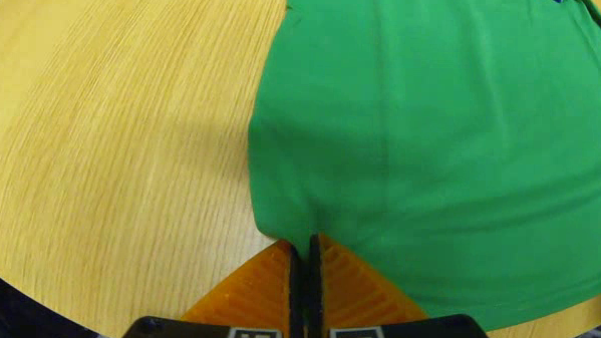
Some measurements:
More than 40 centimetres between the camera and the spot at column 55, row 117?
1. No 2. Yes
1.
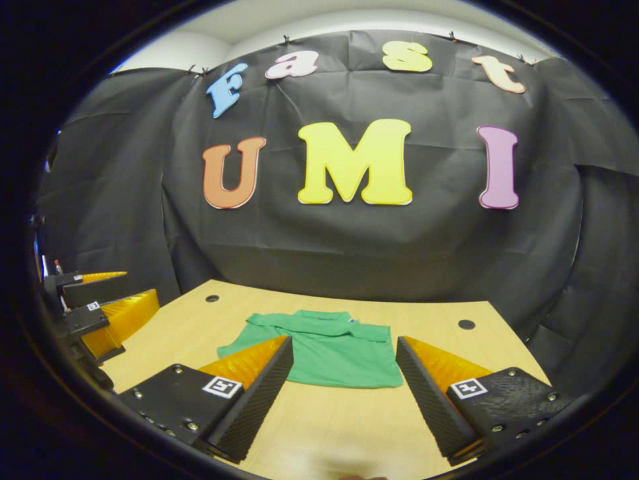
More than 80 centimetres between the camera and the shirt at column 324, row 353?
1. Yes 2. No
2.
